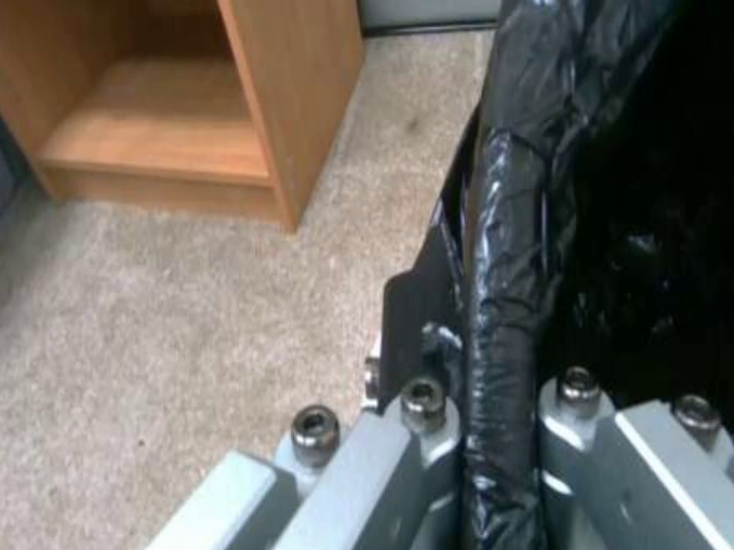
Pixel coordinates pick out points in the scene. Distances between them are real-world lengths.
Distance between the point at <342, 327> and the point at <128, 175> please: Somewhere around 13.9 in.
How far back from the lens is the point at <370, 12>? Maybe 34.7 in.
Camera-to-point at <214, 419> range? Around 20.5 in.
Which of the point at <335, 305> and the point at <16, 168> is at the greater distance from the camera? I'd go with the point at <16, 168>.
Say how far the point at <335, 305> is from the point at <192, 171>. It's about 9.0 in.
